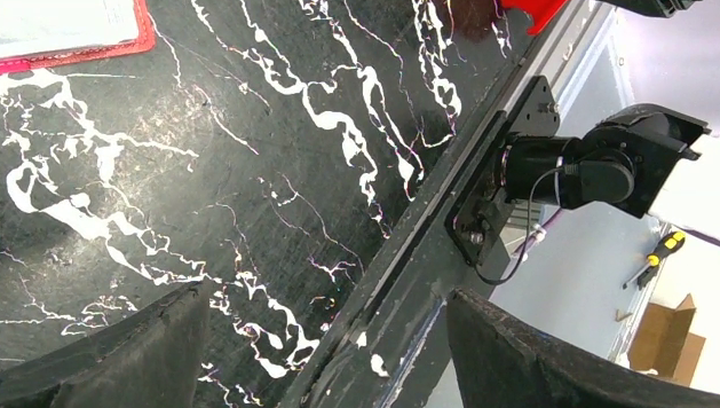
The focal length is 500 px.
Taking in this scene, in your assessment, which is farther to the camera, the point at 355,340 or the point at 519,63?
the point at 519,63

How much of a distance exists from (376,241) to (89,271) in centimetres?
20.3

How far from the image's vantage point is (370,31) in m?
0.350

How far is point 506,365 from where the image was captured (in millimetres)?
99

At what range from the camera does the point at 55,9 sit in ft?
0.650

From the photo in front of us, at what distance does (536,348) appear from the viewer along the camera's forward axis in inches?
3.64

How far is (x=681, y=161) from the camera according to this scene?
0.363 m

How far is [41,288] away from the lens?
220 mm

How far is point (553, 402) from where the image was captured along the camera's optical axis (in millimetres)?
78

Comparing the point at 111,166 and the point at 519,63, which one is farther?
the point at 519,63

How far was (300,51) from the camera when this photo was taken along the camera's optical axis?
1.018ft

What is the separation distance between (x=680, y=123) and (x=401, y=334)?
27.3cm

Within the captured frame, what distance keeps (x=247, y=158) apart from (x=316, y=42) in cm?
8.8

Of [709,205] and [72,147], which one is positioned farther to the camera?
[709,205]

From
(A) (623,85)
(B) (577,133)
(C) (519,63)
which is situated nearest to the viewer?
(C) (519,63)

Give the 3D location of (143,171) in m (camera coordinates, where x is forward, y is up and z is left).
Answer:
(0.249, 0.017, 0.111)

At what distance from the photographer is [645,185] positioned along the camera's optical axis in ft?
1.251

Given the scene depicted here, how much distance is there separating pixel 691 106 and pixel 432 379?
524mm

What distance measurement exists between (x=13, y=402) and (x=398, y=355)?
382mm

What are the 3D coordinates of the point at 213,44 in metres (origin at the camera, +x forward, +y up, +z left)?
(0.269, 0.086, 0.080)

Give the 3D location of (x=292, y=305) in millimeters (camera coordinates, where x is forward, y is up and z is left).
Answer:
(327, -68, 46)

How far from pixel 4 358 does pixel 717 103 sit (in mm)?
786

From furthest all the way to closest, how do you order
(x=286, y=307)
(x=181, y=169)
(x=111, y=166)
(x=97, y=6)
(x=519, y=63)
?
(x=519, y=63), (x=286, y=307), (x=181, y=169), (x=111, y=166), (x=97, y=6)
